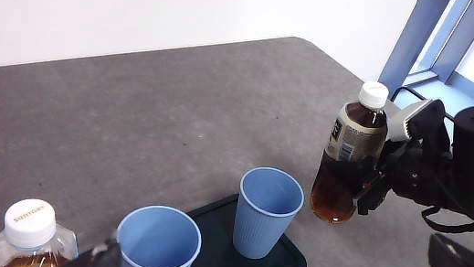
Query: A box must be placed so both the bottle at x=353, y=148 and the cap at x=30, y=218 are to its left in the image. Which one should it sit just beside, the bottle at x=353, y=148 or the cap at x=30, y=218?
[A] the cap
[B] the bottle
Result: B
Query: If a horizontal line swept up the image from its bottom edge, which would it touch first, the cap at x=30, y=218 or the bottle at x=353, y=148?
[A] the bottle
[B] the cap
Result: B
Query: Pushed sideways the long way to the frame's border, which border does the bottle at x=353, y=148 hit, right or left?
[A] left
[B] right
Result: A
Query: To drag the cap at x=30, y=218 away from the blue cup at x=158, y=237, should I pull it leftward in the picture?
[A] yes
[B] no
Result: A
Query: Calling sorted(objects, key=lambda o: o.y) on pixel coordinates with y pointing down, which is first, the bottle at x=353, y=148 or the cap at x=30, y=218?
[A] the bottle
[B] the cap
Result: A
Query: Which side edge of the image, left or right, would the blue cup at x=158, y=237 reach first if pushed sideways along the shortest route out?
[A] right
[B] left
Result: B
